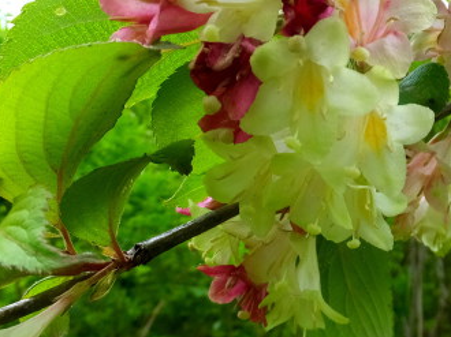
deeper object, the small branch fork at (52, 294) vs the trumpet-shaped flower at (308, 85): The small branch fork.
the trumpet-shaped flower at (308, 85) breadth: 3.2cm.
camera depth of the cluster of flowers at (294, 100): 25.6cm.
